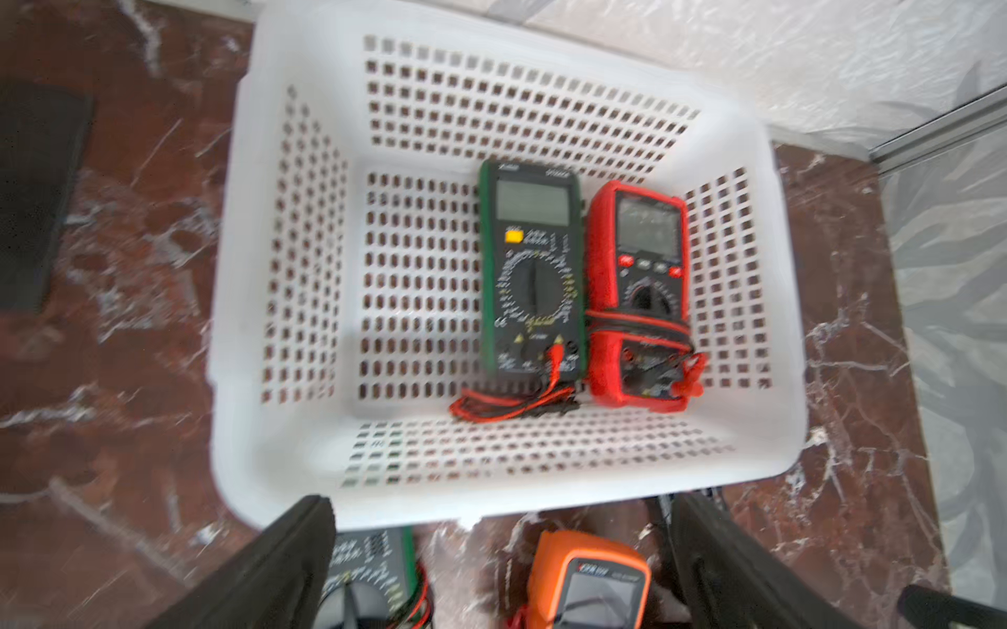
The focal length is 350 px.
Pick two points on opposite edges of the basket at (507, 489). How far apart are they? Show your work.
Physical span ≈ 35.7 cm
Edge pixels: (216, 266), (793, 266)
Span in pixels = 793 − 216 = 577 px
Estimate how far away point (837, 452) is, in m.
0.387
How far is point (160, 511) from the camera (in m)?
0.223
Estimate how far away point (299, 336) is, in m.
0.208
